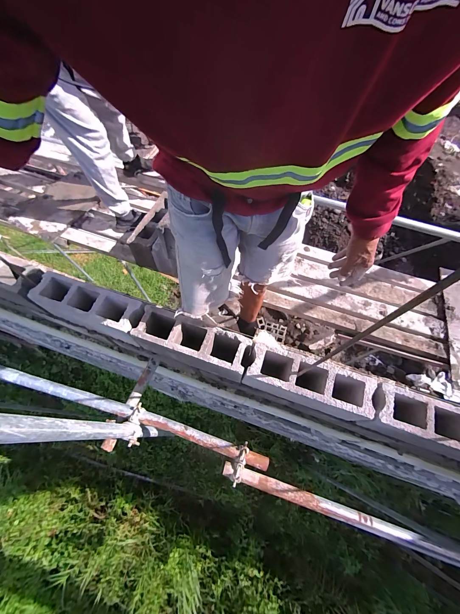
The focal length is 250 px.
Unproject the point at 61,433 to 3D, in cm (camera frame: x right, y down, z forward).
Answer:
(-39.4, 29.5, 58.3)

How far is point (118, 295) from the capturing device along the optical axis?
96.7 centimetres

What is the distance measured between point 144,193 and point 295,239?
4.613 feet

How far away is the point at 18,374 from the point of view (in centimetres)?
112.7

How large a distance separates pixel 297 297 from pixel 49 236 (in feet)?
5.011

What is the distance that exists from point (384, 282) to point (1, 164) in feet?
5.399

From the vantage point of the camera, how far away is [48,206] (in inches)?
65.89

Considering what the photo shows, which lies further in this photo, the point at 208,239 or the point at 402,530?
the point at 402,530

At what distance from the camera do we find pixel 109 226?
1.565 m

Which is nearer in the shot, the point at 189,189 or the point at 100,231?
the point at 189,189

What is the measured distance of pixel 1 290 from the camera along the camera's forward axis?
3.457 feet

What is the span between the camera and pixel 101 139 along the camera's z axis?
1191 millimetres

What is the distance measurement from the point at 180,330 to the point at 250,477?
656 mm

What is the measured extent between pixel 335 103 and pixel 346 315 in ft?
4.039

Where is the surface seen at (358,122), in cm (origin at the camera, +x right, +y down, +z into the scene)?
(13.5, -19.4, 26.2)

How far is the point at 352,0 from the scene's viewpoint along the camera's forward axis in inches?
6.60

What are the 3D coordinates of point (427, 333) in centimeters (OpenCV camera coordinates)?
(102.9, 14.0, 129.7)

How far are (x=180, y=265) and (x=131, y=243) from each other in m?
0.706

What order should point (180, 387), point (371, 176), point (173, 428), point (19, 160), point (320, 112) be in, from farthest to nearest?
1. point (180, 387)
2. point (173, 428)
3. point (371, 176)
4. point (19, 160)
5. point (320, 112)

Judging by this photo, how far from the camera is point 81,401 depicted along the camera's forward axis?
1.087 metres

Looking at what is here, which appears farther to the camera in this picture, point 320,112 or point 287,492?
point 287,492

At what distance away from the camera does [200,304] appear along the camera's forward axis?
0.756 m

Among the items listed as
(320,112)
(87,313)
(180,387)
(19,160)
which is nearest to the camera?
(320,112)
